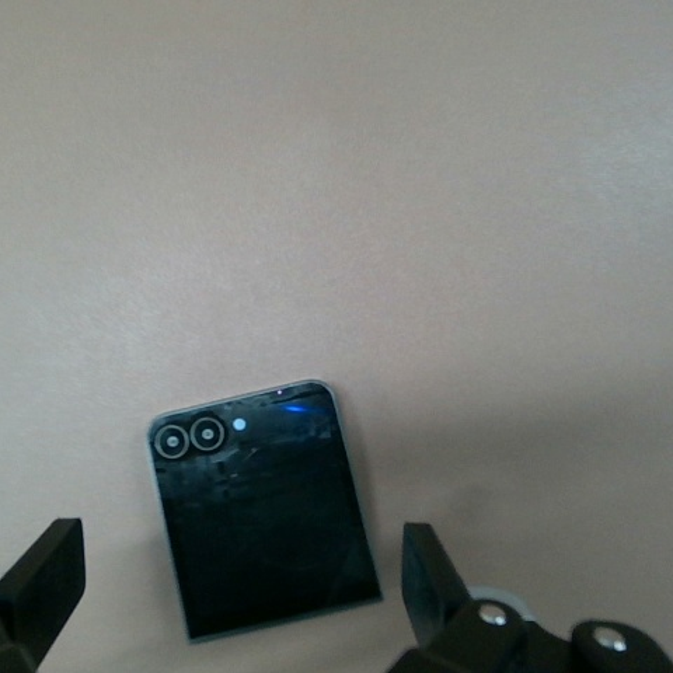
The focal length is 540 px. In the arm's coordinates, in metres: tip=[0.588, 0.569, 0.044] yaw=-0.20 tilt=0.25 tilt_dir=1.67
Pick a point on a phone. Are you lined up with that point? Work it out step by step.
Phone: pixel (254, 476)
Spot straight below the gripper: (263, 509)
Error right in the image ≈ -0.004 m
Error up in the image ≈ 0.013 m
Image right, in the arm's axes = (cos(yaw), sin(yaw)) = (cos(-0.20), sin(-0.20)) = (0.980, -0.199)
Image up, in the arm's axes = (-sin(yaw), cos(yaw)) = (0.199, 0.980)
Move = error right · image right + error up · image up = -0.004 · (0.980, -0.199) + 0.013 · (0.199, 0.980) = (-0.001, 0.014) m
Target = tip + move = (0.588, 0.569) + (-0.001, 0.014) = (0.587, 0.583) m
Length of the move = √((-0.001)² + 0.014²) = 0.014 m
Lined up (within 0.02 m)? 0.014 < 0.02, so yes
